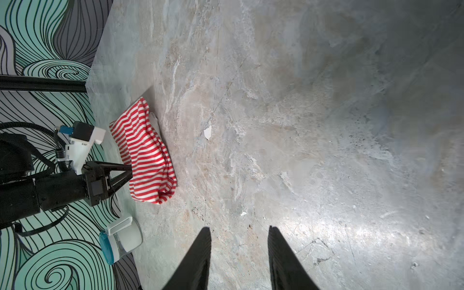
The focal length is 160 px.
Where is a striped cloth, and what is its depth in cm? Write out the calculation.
Position in the image: (144, 152)
Edges: (128, 107), (158, 203)
Size in the image = √((158 - 128)² + (203 - 107)²) = 101 px
Actual size ≈ 19.1 cm
Depth = focal length × actual size / size in the image = 160 × 19.1 / 101 = 30.3 cm
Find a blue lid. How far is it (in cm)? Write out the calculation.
Position in the image: (105, 245)
Edges: (101, 232), (111, 264)
Size in the image = √((111 - 101)² + (264 - 232)²) = 34 px
Actual size ≈ 8.4 cm
Depth = focal length × actual size / size in the image = 160 × 8.4 / 34 = 39.5 cm
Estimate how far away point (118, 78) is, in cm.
38.6
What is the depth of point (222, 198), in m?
0.233
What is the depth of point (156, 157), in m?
0.307
